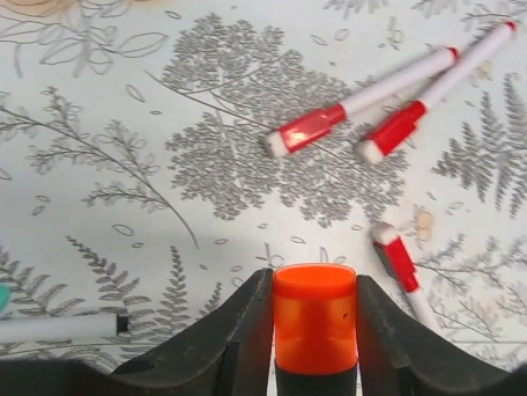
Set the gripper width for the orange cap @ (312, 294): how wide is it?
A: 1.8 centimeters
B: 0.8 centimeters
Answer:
A
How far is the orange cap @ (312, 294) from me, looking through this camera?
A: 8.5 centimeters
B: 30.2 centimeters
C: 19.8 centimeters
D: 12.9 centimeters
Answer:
D
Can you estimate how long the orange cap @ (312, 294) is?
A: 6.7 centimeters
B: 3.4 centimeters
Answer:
B
